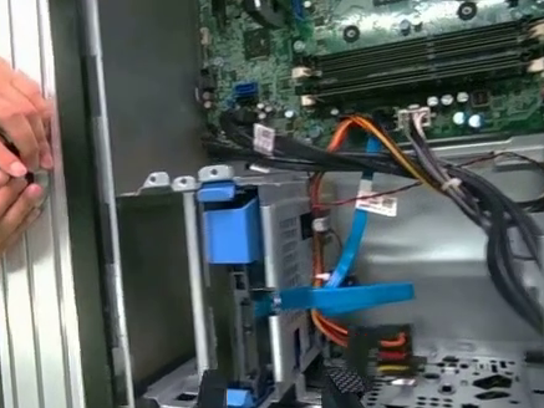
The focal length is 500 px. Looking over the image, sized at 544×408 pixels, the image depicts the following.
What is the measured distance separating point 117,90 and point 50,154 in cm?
24.3

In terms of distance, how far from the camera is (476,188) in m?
0.278

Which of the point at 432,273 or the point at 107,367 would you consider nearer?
the point at 107,367

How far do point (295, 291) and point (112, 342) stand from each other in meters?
0.114

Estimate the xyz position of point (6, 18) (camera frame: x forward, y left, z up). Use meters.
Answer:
(0.496, 0.276, 0.194)

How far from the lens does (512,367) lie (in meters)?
0.323

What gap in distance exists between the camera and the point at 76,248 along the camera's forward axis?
253 millimetres

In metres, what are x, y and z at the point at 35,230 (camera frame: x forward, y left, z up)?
(0.502, 0.247, -0.028)

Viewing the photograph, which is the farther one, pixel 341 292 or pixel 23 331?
pixel 23 331

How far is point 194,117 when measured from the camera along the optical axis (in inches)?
14.65

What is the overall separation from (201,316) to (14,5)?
424 mm

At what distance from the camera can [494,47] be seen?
31.3 cm

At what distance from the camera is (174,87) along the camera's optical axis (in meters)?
0.345

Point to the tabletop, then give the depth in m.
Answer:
[24, 310], 0.514 m

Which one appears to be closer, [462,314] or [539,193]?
[539,193]

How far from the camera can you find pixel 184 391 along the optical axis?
0.905 ft

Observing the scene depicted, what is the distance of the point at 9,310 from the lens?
0.523 metres

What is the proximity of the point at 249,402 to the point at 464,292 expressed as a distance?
0.187 metres
